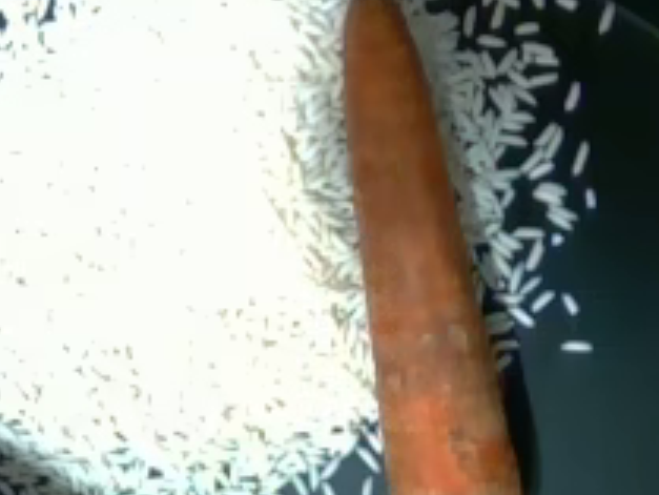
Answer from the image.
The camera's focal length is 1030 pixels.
> Quick sanity check: pixel x=436, y=351 more than 0.5m out from the camera?
(A) No
(B) Yes
A
> Using depth, how far is pixel x=578, y=74 from pixel x=512, y=326?
(A) 0.03m
(B) 0.06m
B
> Less than 0.5m from the camera: is that where pixel x=304, y=471 is?
(A) No
(B) Yes
B
> please estimate depth for pixel x=512, y=326
(A) 0.22m
(B) 0.11m
(C) 0.06m
A
> I'd like the distance from the camera to pixel x=52, y=477.
(A) 0.08m
(B) 0.05m
(C) 0.23m
(D) 0.14m
C
> Estimate how far from the lens pixel x=578, y=74 is.
(A) 0.12m
(B) 0.22m
(C) 0.41m
(D) 0.75m
B
> Pixel x=351, y=395 — depth?
(A) 0.23m
(B) 0.43m
(C) 0.12m
(D) 0.06m
A
> What's the z-distance of pixel x=342, y=67 from the camera?
(A) 0.37m
(B) 0.21m
B
